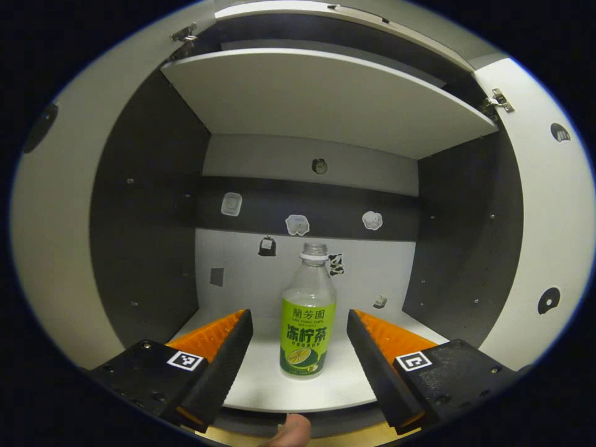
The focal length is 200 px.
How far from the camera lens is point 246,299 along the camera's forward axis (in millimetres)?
367

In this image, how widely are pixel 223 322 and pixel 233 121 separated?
362 mm

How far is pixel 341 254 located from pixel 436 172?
0.294 metres

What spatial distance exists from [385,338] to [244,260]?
31.5cm

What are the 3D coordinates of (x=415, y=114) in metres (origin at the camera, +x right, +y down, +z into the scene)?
(0.183, -0.195, 0.225)

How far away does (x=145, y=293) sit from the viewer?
18.0 cm

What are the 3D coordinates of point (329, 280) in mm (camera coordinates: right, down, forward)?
(35, 71, 207)

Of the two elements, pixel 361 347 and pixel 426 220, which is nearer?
pixel 361 347

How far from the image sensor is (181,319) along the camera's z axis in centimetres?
27.0

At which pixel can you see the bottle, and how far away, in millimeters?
(308, 316), 178 millimeters

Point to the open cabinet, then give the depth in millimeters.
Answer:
(154, 249), 212 millimeters

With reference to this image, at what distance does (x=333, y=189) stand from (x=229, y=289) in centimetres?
31.1

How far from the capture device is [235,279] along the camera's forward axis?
365 mm

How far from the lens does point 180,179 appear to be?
0.275 metres

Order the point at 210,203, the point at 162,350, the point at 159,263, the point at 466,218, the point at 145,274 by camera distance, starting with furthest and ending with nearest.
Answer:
the point at 210,203 > the point at 466,218 > the point at 159,263 > the point at 145,274 > the point at 162,350

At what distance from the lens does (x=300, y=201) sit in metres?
0.379

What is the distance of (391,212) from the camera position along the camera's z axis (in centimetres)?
40.3

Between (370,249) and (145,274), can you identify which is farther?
(370,249)

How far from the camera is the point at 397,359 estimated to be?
64 millimetres
